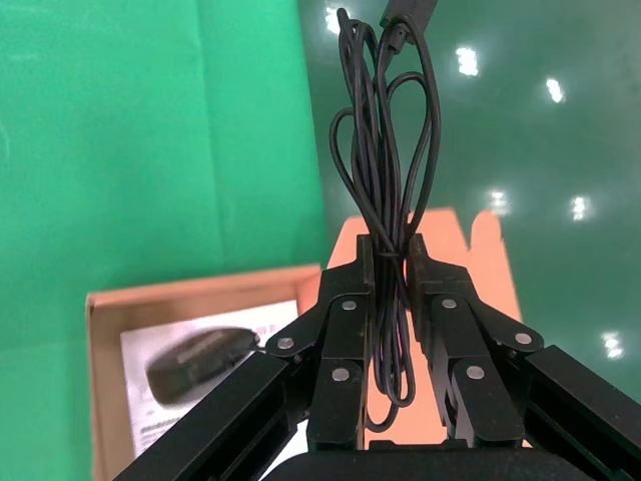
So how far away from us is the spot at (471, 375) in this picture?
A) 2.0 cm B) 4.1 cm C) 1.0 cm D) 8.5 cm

D)

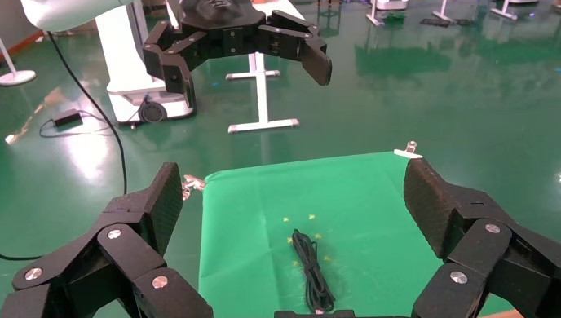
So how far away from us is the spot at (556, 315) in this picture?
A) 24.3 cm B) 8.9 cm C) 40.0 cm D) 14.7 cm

B)

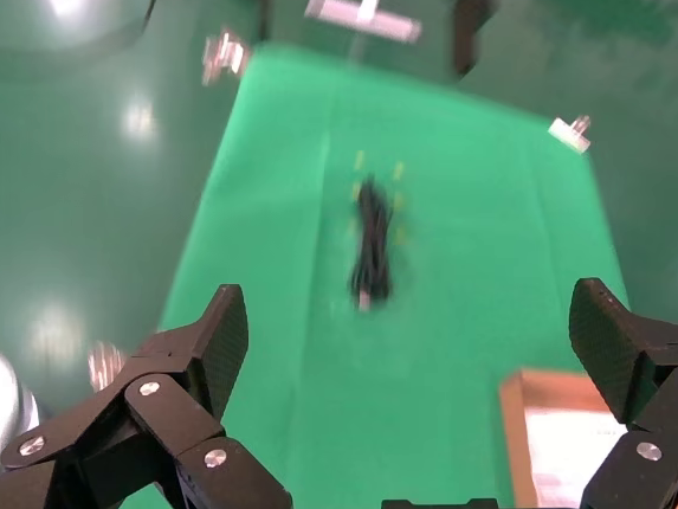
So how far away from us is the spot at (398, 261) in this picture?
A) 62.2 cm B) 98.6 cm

A)

